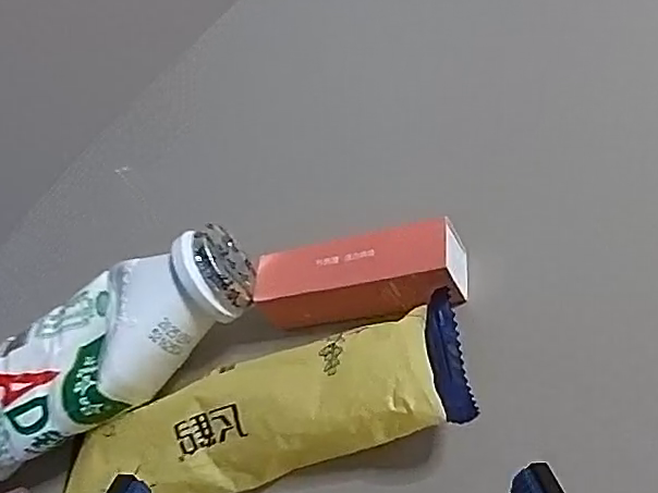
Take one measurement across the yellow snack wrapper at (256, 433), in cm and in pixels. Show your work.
Actual size ≈ 3.5 cm
Edge pixels: (234, 364), (272, 480)
Size in the image = √((272 − 234)² + (480 − 364)²) = 122 px
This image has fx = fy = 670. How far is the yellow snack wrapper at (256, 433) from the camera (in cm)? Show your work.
Distance = focal length × actual size ÷ size in the image = 670 × 3.5 ÷ 122 = 19.2 cm
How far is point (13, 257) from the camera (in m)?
0.357
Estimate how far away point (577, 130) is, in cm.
21.3
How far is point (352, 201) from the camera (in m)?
0.245
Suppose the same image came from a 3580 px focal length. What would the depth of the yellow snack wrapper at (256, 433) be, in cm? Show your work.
Distance = focal length × actual size ÷ size in the image = 3580 × 3.5 ÷ 122 = 102.7 cm
